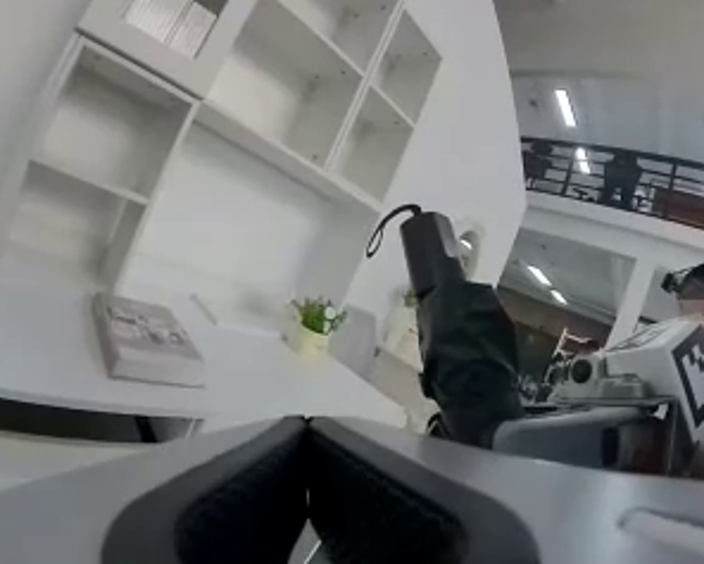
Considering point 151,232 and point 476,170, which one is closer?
point 151,232

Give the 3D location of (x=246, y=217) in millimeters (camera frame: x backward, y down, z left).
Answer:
(-1154, -215, 355)

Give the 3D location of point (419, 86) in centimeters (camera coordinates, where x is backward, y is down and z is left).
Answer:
(-124.2, -73.5, -27.1)

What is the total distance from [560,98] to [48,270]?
686.7 centimetres

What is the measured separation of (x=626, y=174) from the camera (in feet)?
15.576

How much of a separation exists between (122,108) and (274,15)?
19.24 inches

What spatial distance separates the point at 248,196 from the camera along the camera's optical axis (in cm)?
113.5

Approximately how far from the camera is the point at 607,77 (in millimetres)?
4199

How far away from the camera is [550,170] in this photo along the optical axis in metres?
5.391

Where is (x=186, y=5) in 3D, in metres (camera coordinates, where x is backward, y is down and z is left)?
(-0.692, -0.699, 0.407)

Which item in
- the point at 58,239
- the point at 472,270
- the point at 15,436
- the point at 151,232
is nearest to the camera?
the point at 15,436

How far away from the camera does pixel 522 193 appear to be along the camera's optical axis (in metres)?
2.808

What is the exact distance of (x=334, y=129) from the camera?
1.016 metres

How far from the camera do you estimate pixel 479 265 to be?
2.532 meters

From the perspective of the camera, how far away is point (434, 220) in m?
0.237

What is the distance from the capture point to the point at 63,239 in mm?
783

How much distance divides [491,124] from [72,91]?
7.341 feet

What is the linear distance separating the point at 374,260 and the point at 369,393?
2.612ft

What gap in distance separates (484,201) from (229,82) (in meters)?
1.865

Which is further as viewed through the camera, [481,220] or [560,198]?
[560,198]

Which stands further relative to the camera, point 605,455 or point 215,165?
point 215,165

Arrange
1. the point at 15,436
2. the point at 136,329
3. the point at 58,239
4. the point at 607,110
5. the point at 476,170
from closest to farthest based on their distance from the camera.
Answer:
the point at 15,436, the point at 136,329, the point at 58,239, the point at 476,170, the point at 607,110

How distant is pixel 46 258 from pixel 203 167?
52.0cm
